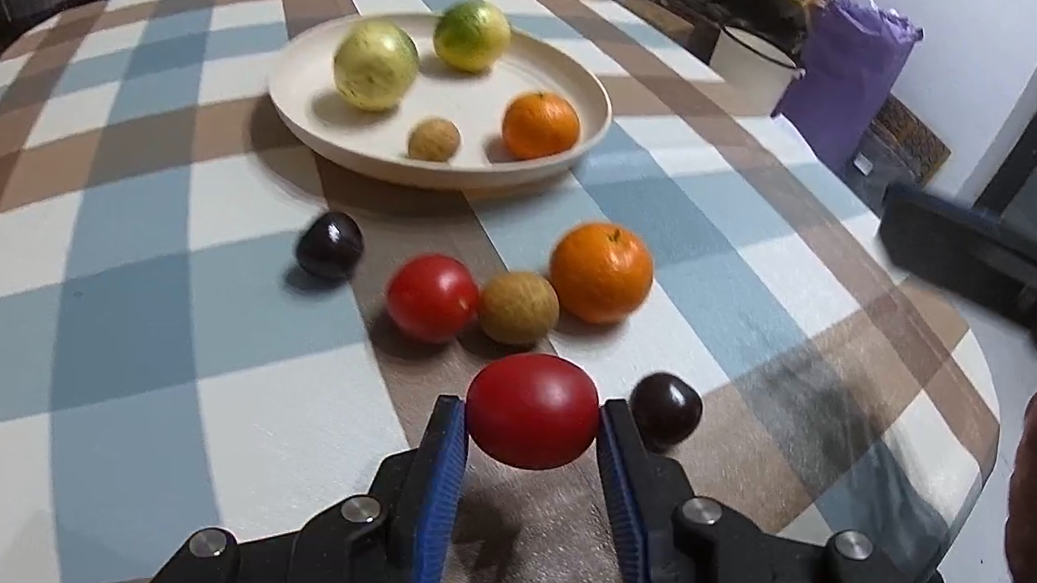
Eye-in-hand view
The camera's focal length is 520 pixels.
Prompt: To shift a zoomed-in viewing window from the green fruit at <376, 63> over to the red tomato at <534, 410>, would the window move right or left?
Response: Right

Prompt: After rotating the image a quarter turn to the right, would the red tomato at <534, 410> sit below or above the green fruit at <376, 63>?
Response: Below

